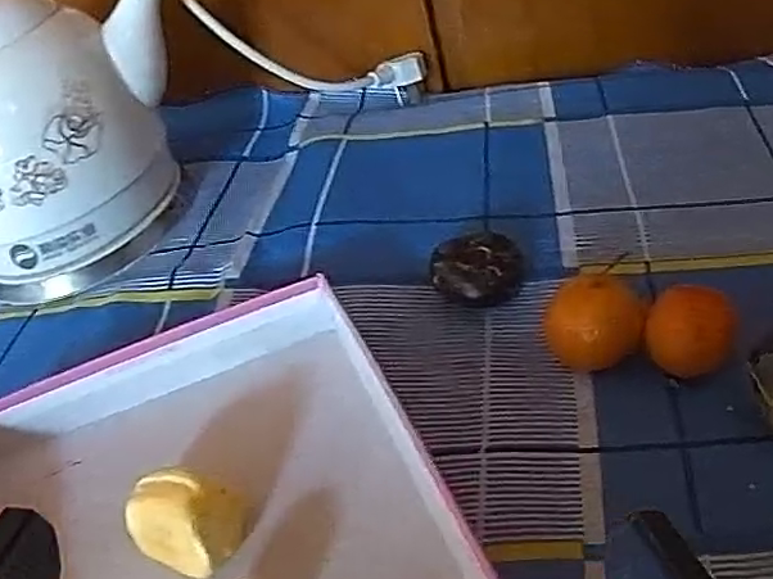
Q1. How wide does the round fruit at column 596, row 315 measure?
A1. around 43 mm

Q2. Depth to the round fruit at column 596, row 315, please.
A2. around 303 mm

